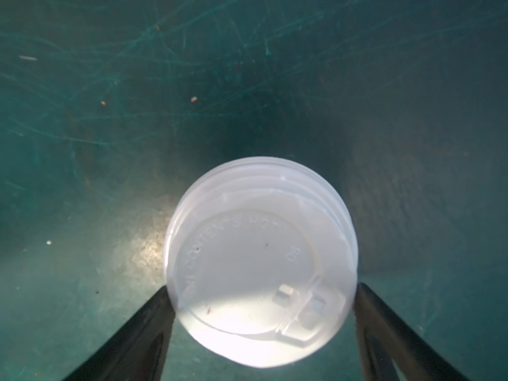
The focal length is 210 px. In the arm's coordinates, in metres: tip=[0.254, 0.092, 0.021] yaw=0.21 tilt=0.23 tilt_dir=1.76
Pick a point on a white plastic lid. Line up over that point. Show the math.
White plastic lid: pixel (261, 249)
Going straight down, the gripper lands at: (258, 304)
Offset right in the image ≈ 0.000 m
Offset up in the image ≈ 0.029 m
Image right, in the arm's axes = (cos(yaw), sin(yaw)) = (cos(0.21), sin(0.21)) = (0.978, 0.208)
Image up, in the arm's axes = (-sin(yaw), cos(yaw)) = (-0.208, 0.978)
Move = offset right * image right + offset up * image up = 0.000 * (0.978, 0.208) + 0.029 * (-0.208, 0.978) = (-0.006, 0.028) m
Goal = tip + move = (0.254, 0.092) + (-0.006, 0.028) = (0.248, 0.120) m
Distance to move = sqrt((-0.006)^2 + 0.028^2) = 0.029 m
Lined up already (within 0.02 m)? 0.029 >= 0.02, so no
